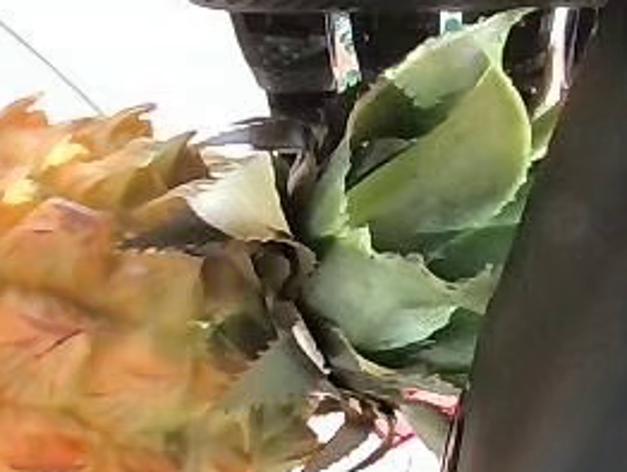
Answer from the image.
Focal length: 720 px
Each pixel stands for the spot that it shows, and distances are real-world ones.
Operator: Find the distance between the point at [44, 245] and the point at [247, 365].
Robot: I'd say 3.0 centimetres.
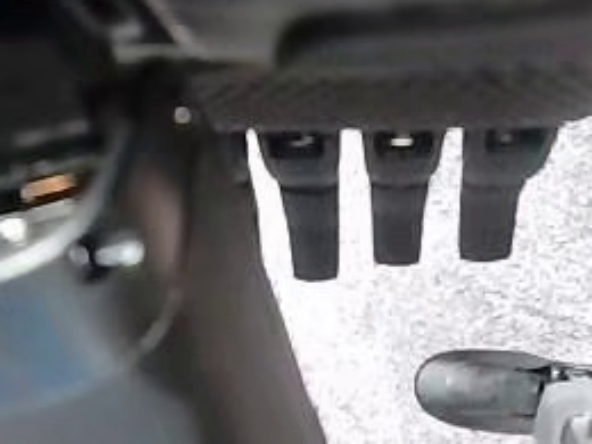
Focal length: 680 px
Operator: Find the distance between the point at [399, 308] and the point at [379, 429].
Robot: I'd say 10.4 centimetres.
